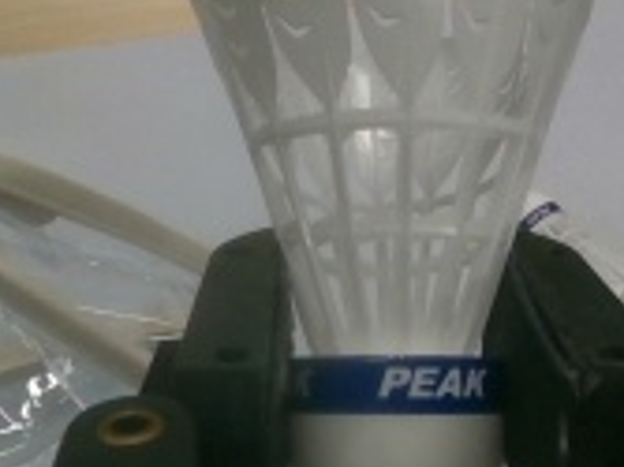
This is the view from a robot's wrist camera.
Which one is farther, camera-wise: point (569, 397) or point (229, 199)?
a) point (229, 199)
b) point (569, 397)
a)
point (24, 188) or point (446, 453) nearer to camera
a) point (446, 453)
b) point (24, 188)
a)
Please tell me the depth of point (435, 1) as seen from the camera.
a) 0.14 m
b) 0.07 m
b)
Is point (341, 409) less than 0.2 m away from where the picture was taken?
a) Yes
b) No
a)
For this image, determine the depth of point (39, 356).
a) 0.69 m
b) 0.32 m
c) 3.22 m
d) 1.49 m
b)
